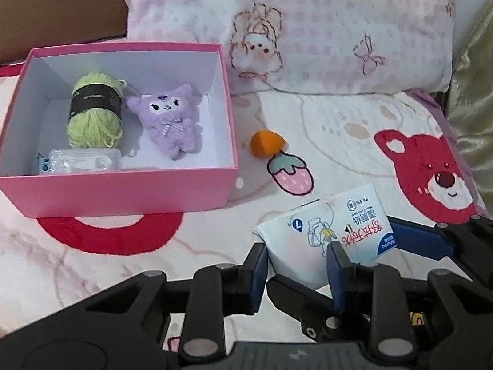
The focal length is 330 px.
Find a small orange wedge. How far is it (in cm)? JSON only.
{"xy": [265, 143], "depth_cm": 47.2}
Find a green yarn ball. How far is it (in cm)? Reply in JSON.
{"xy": [94, 118], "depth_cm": 36.0}
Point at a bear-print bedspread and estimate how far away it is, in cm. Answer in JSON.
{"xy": [336, 131], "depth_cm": 57.1}
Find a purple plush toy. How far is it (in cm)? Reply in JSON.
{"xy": [170, 120], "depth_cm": 43.6}
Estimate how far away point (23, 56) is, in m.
0.414
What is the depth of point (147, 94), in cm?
47.9
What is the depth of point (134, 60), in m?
0.413
